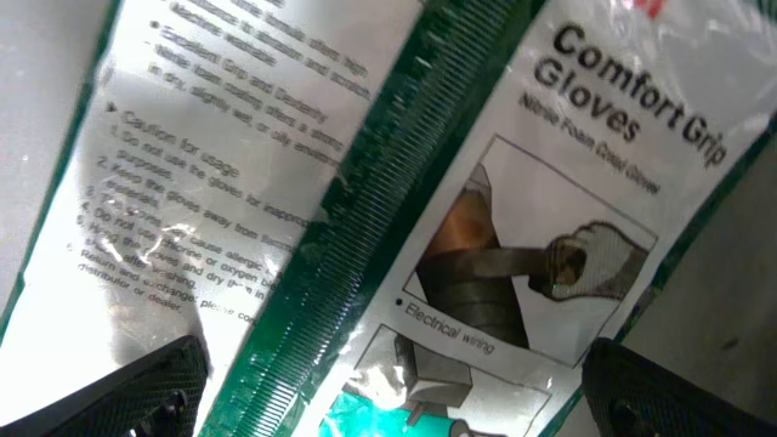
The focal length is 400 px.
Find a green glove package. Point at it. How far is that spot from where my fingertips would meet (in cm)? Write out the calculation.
Where the fingertips would meet: pixel (387, 358), depth ≈ 9.5 cm
Green glove package: pixel (386, 189), depth ≈ 9.0 cm
Forward = object depth - fingertip depth = 9.0 - 9.5 = -0.5 cm
Right of the fingertips ≈ 0.0 cm
Down from the fingertips ≈ -4.0 cm
Distance = sqrt(forward^2 + right^2 + down^2) = sqrt((-0.5)^2 + 0.0^2 + (-4.0)^2) = 4.0 cm
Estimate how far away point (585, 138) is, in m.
0.090
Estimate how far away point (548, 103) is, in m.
0.087
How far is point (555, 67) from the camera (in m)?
0.086
